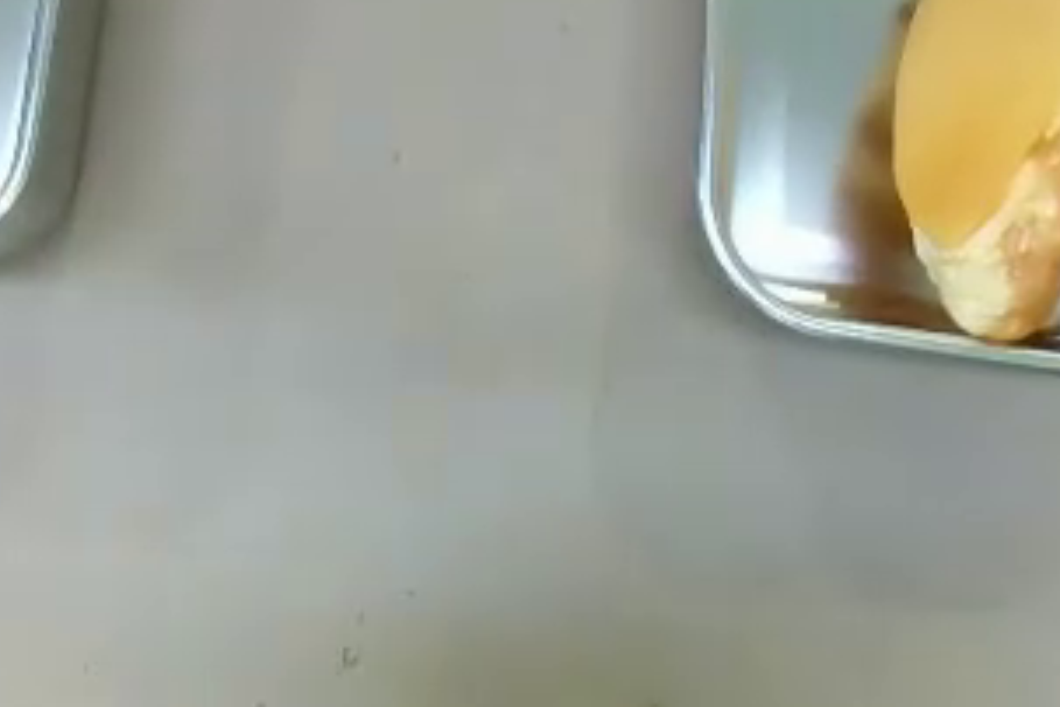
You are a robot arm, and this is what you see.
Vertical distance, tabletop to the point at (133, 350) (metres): 0.00
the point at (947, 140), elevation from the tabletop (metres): 0.05
